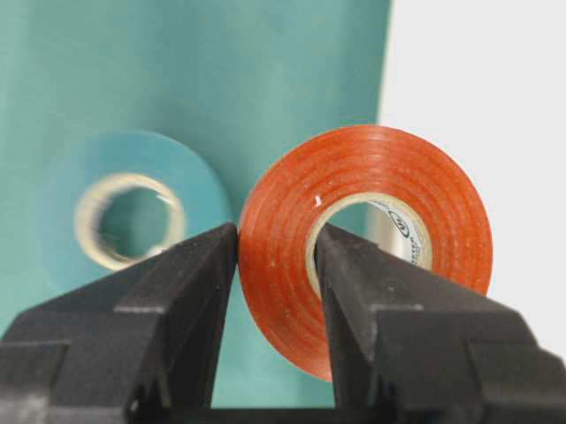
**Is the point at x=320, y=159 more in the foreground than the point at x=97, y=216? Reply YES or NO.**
YES

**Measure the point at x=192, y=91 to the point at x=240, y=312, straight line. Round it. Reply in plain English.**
A string stretched from the point at x=192, y=91 to the point at x=240, y=312 would measure 4 in.

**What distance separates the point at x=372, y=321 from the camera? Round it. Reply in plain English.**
The point at x=372, y=321 lies at roughly 3 in from the camera.

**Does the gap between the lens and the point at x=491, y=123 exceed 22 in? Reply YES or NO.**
NO

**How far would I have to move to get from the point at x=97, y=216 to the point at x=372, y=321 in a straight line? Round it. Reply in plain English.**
The point at x=97, y=216 and the point at x=372, y=321 sit about 6 in from each other.

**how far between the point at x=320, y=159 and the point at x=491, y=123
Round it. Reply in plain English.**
Straight-line distance, the point at x=320, y=159 to the point at x=491, y=123: 5 in.

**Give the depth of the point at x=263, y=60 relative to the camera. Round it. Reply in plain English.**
The camera is separated from the point at x=263, y=60 by 9 in.

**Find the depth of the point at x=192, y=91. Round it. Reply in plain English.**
The z-distance from the camera to the point at x=192, y=91 is 9 in.

